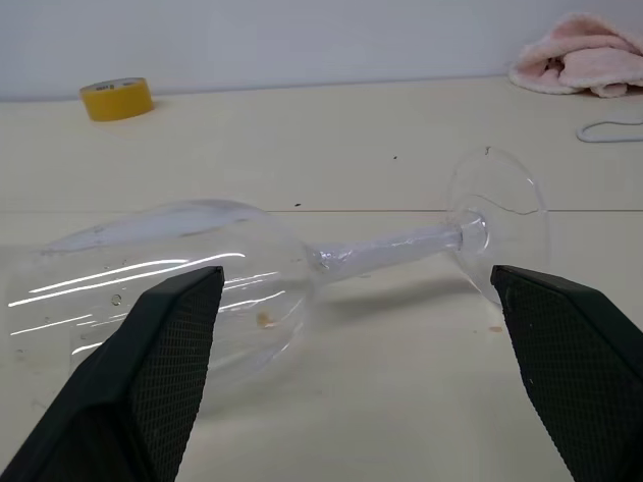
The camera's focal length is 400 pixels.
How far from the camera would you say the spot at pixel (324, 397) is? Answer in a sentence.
The distance from the camera to the spot at pixel (324, 397) is 13.6 cm.
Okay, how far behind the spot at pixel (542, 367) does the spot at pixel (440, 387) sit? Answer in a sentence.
The depth of the spot at pixel (440, 387) exceeds that of the spot at pixel (542, 367) by 5.4 cm.
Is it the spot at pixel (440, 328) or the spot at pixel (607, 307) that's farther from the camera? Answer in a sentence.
Of the spot at pixel (440, 328) and the spot at pixel (607, 307), the one sitting further away is the spot at pixel (440, 328).
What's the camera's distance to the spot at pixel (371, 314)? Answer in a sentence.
The picture puts the spot at pixel (371, 314) at a depth of 16.7 cm.
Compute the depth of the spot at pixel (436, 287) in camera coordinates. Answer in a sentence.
Seen from the camera, the spot at pixel (436, 287) lies at a depth of 17.8 cm.
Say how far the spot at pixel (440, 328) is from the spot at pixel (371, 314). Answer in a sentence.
As the crow flies, the spot at pixel (440, 328) to the spot at pixel (371, 314) is 2.8 cm.
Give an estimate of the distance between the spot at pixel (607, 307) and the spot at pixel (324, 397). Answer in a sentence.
The real-world distance between the spot at pixel (607, 307) and the spot at pixel (324, 397) is approximately 9.1 cm.
